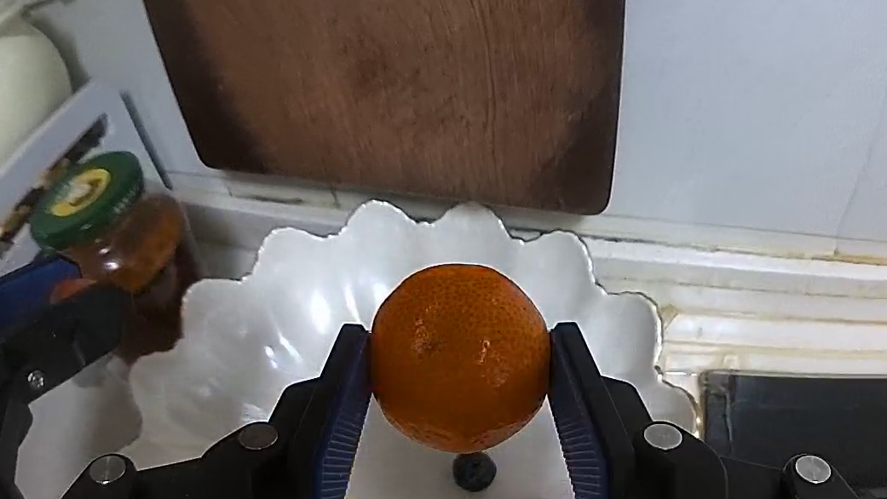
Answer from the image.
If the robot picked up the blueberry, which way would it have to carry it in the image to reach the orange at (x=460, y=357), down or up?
Up
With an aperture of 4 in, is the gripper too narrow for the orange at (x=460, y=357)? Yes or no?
No
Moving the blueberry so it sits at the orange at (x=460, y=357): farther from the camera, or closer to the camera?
Closer
